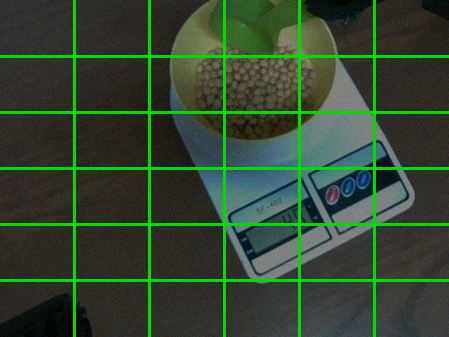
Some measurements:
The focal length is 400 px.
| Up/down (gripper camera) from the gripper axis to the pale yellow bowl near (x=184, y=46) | up |
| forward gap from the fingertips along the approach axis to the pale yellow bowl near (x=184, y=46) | 24.0 centimeters |
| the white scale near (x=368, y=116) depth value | 33.8 centimeters |
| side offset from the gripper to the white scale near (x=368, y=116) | right: 7.5 centimeters |
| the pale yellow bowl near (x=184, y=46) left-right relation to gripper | left |
